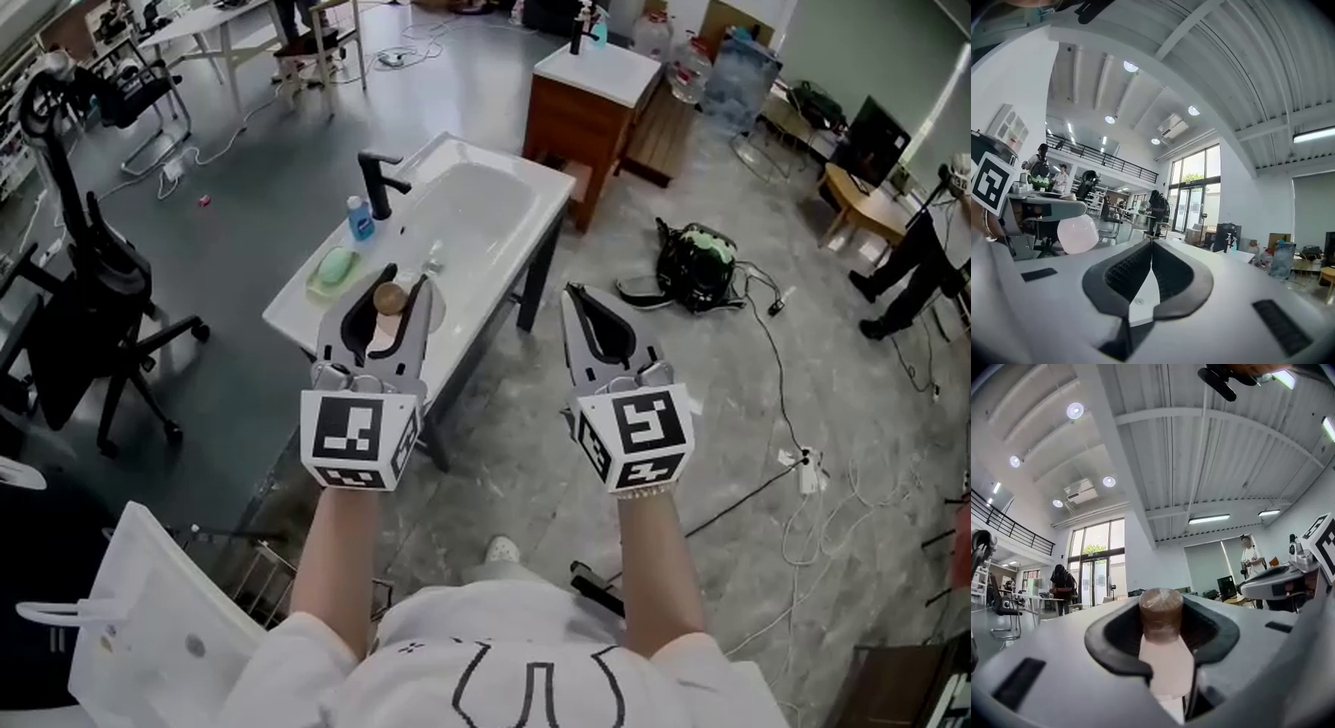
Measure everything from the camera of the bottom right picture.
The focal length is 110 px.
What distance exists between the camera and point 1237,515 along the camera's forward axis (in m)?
3.227

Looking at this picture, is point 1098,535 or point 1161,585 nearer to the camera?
point 1161,585

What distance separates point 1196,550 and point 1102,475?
5.634 meters

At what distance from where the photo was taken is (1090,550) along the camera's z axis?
525.2cm

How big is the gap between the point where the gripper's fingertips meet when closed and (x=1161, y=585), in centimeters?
404.1

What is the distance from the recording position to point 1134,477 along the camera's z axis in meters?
1.631

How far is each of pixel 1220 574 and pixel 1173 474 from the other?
13.145 ft

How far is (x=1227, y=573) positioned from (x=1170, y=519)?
10.705ft

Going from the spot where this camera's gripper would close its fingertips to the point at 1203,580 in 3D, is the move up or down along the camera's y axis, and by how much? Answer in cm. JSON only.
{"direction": "down", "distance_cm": 130.5}

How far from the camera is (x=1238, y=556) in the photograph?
3968mm

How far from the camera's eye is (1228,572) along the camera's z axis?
380.6cm

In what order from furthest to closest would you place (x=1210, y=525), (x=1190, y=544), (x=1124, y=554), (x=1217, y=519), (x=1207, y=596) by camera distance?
(x=1124, y=554), (x=1190, y=544), (x=1210, y=525), (x=1207, y=596), (x=1217, y=519)

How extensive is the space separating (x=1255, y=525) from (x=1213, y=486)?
4420 millimetres

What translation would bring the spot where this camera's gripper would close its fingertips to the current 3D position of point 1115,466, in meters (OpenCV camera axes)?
(-0.553, -1.166, 1.149)

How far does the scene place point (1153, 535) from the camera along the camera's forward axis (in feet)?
12.782

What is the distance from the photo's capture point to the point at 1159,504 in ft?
8.054

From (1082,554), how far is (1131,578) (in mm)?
3204

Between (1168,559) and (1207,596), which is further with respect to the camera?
(1168,559)

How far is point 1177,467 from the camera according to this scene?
158.5 cm

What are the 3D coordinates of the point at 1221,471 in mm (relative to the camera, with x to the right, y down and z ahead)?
(1341, -1480, 1622)

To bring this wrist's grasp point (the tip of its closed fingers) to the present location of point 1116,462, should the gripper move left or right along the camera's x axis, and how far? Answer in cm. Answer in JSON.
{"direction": "left", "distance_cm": 53.1}

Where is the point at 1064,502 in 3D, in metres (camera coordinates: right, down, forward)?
(-4.741, -2.264, 4.675)

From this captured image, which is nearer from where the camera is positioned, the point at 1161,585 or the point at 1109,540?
the point at 1161,585

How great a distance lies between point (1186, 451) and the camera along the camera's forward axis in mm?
1309

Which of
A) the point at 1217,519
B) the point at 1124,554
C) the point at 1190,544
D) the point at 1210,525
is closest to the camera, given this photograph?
the point at 1217,519

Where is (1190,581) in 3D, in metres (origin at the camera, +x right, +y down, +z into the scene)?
(1.373, 1.346, 3.741)

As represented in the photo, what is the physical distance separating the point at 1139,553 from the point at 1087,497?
3.884 metres
